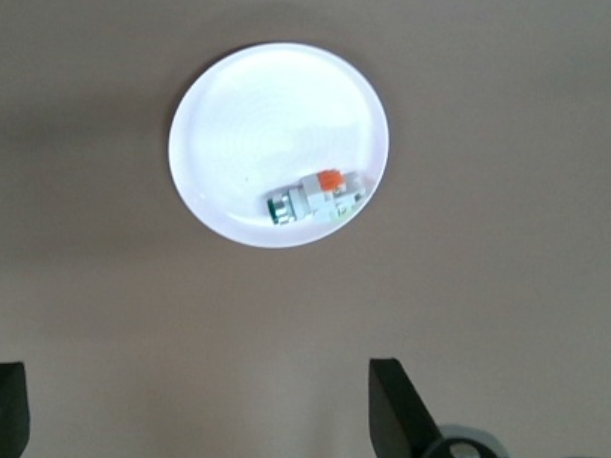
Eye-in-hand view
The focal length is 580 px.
Compute the depth of the pink plate located at x=258, y=120 in camera coordinates. Reply in plain English.
The distance between the lens and the pink plate located at x=258, y=120 is 49.0 cm.
How wide does the pink plate located at x=258, y=120 measure? Reply in plain English.
To fit around the pink plate located at x=258, y=120, the fingers should spread 18.7 cm.
Camera-to-white-and-green component located at x=313, y=199 range? Reply in plain English.
In this image, the depth of the white-and-green component located at x=313, y=199 is roughly 48.8 cm.
Please compute the straight-line distance between the white-and-green component located at x=313, y=199 and the pink plate located at x=258, y=120. Reply in plain English.
Between the white-and-green component located at x=313, y=199 and the pink plate located at x=258, y=120, the distance is 8.1 cm.
